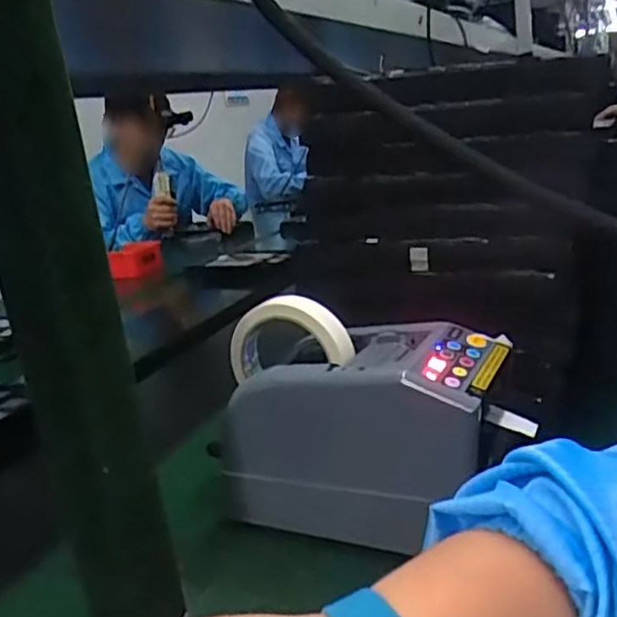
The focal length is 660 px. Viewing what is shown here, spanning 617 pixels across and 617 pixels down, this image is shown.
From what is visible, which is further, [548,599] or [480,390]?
[480,390]

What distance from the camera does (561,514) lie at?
10.10 inches

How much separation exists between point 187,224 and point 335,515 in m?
1.832

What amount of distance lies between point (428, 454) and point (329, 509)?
9.0 centimetres

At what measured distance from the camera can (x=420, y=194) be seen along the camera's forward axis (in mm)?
561

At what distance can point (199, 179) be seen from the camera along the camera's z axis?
7.104 feet

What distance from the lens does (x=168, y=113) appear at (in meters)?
1.996

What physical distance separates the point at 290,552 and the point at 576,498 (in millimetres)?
256

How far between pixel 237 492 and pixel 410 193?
0.935 ft

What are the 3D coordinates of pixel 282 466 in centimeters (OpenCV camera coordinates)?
(-1.9, 11.2, 46.7)

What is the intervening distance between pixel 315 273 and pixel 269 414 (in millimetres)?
203

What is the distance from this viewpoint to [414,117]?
1.867 ft

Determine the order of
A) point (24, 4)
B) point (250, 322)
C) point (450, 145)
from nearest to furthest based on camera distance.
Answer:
point (24, 4) < point (250, 322) < point (450, 145)

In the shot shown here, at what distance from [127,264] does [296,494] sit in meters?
1.208

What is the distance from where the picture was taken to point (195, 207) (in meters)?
2.198

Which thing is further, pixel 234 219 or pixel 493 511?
pixel 234 219

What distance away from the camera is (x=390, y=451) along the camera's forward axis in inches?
16.61

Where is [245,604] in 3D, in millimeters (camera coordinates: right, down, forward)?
(-42, 195, 433)

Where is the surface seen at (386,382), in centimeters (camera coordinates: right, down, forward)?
(4.9, 4.6, 40.8)

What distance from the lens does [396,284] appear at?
60.1 centimetres

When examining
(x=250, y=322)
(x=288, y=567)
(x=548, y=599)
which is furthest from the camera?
(x=250, y=322)

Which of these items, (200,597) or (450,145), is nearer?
(200,597)

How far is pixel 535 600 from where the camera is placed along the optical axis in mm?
238
